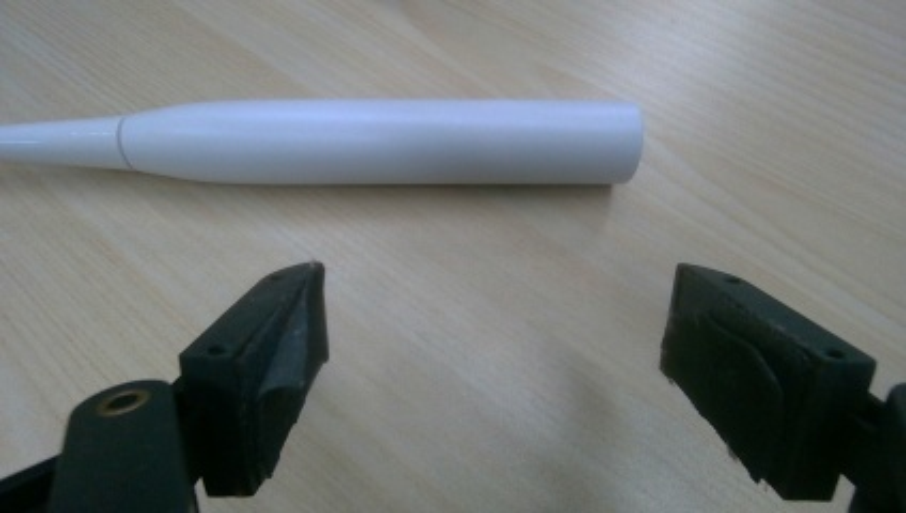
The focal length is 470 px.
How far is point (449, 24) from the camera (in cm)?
19.1
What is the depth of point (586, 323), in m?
0.14
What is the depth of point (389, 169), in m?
0.14
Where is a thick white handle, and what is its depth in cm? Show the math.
Position in the image: (319, 142)
Opposite edges: (120, 142), (639, 142)
Size in the image = 639 − 120 = 519 px
Real size ≈ 15.1 cm
Distance = focal length × real size ÷ size in the image = 470 × 15.1 ÷ 519 = 13.7 cm
